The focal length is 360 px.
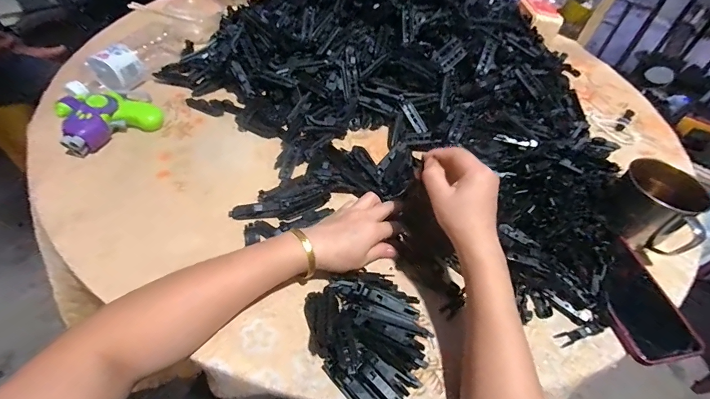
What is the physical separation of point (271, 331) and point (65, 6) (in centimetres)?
238.9

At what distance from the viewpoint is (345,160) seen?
51.2 centimetres

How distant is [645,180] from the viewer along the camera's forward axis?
0.465 meters

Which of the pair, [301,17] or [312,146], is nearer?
[312,146]

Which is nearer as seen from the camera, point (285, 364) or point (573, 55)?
point (285, 364)

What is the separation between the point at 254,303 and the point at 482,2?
57.5 centimetres

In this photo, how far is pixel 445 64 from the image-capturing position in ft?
1.917

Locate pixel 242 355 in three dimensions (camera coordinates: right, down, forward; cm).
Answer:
(-11.2, 15.5, 35.5)

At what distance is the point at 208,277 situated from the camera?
347mm

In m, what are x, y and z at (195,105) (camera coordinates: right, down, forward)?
(-0.266, -0.156, 0.595)

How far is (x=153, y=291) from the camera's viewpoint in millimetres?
331

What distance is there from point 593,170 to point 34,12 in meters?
2.606

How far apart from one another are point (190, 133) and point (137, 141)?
7.2 cm

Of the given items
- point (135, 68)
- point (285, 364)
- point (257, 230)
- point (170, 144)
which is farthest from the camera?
point (135, 68)

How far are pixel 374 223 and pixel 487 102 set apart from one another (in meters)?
0.309

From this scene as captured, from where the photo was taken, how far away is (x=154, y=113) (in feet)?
1.788

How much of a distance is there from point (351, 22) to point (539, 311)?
0.530 metres

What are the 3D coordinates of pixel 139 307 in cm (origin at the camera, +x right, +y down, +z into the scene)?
(-19.2, 9.6, 31.8)

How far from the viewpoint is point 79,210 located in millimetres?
444

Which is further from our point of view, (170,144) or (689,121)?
(689,121)

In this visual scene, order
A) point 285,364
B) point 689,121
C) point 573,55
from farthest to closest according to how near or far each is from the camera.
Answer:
point 689,121
point 573,55
point 285,364

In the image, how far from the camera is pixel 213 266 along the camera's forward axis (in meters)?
0.355

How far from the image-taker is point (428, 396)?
1.130 ft
